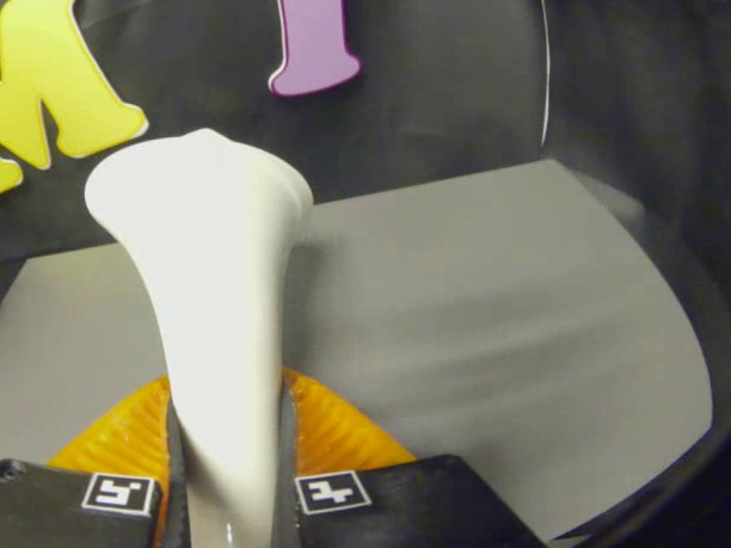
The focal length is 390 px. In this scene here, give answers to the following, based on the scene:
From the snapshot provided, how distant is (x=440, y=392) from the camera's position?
18.1 cm

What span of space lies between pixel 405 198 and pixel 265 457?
238 millimetres

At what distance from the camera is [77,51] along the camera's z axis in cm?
30.6

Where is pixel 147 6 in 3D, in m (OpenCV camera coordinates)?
(-0.242, -0.387, 0.309)

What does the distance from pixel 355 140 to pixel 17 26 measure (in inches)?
22.22

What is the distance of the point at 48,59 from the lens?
0.953 ft

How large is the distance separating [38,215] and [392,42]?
2.180 feet

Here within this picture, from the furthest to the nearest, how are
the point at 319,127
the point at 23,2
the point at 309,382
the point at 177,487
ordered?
the point at 319,127
the point at 23,2
the point at 309,382
the point at 177,487

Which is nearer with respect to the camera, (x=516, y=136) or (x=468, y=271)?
(x=468, y=271)

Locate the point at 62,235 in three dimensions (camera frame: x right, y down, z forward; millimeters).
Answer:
(-508, -62, 505)

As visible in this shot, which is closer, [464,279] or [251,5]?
[464,279]

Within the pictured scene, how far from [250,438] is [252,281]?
6.0 centimetres

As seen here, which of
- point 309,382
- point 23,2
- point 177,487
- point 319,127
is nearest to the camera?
point 177,487

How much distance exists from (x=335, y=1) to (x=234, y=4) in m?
0.145

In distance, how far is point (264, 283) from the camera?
0.127 metres

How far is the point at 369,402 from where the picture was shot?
0.591ft

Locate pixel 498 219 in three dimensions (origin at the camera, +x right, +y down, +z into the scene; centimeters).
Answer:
(10.1, -4.1, 26.9)

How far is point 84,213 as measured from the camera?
492mm

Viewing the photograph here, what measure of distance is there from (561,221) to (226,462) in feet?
0.886

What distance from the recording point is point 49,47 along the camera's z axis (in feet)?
0.916

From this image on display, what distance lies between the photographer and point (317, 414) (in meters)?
0.115

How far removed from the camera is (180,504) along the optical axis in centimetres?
6.5

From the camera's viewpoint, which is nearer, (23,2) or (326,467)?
(326,467)
